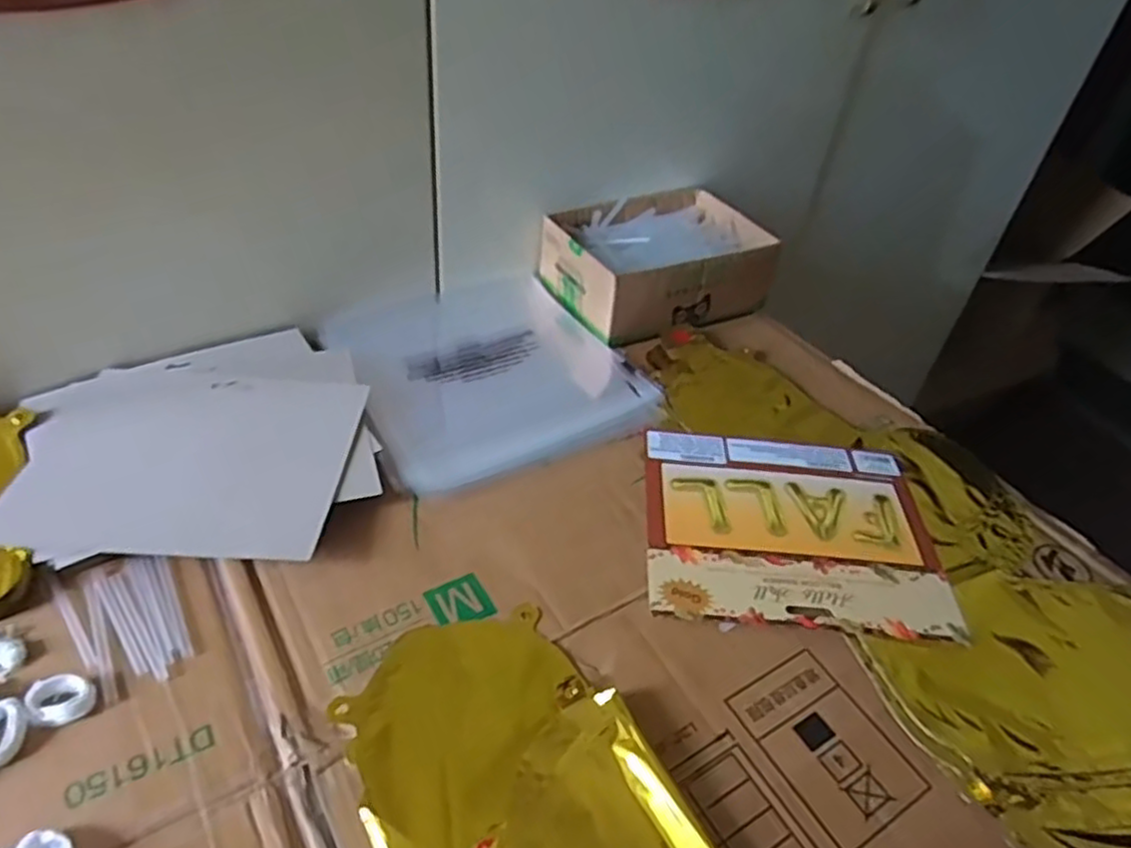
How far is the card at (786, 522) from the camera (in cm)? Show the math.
Edge pixels: (647, 554), (950, 583)
Actual size ≈ 20.4 cm
Apparent size = √((950 − 647)² + (583 − 554)²) = 304 px
Focal length ≈ 730 px
Depth = focal length × actual size / apparent size = 730 × 20.4 / 304 = 49.0 cm
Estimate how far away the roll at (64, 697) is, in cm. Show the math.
Edge pixels: (23, 700), (97, 700)
Actual size ≈ 3.6 cm
Apparent size = 97 − 23 = 74 px
Depth = focal length × actual size / apparent size = 730 × 3.6 / 74 = 35.5 cm
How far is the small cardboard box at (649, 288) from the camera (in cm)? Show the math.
Edge pixels: (544, 285), (779, 239)
Actual size ≈ 22.2 cm
Apparent size = √((779 − 544)² + (285 − 239)²) = 239 px
Depth = focal length × actual size / apparent size = 730 × 22.2 / 239 = 67.8 cm
